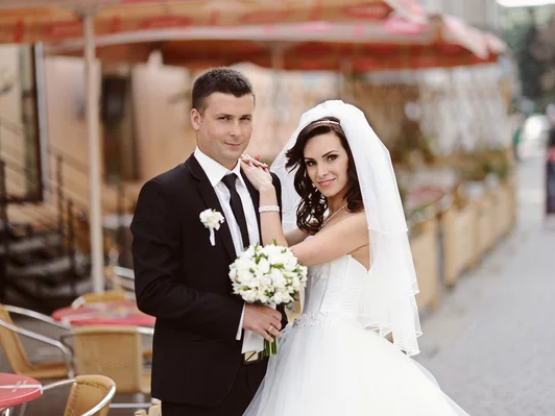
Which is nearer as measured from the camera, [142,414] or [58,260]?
[142,414]

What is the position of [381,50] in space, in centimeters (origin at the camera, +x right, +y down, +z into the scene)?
(172, -261, 1673)

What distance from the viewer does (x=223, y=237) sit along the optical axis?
3509mm

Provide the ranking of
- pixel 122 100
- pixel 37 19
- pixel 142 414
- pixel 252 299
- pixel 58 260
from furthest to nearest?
pixel 122 100 → pixel 58 260 → pixel 37 19 → pixel 142 414 → pixel 252 299

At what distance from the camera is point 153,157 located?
18376mm

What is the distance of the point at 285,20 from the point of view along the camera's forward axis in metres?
9.83

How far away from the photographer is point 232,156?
354cm

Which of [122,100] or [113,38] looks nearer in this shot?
[113,38]

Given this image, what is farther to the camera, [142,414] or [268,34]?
[268,34]

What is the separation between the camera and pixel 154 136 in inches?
728

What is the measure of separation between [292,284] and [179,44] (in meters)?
10.7

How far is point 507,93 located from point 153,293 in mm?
17158

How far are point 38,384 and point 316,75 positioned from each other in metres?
20.8

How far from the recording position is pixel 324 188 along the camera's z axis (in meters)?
3.94

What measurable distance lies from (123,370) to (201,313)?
2.93 meters

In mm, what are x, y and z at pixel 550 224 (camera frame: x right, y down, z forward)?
(5390, 330, 19883)

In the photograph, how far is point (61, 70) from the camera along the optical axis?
15.6m

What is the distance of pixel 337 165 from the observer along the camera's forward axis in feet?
12.9

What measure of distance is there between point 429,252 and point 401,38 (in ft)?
13.0

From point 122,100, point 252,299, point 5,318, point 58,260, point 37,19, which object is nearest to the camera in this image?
point 252,299

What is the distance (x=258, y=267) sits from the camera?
133 inches

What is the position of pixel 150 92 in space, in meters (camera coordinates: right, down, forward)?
(-2.32, -2.12, 18.49)

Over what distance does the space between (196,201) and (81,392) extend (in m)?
1.42
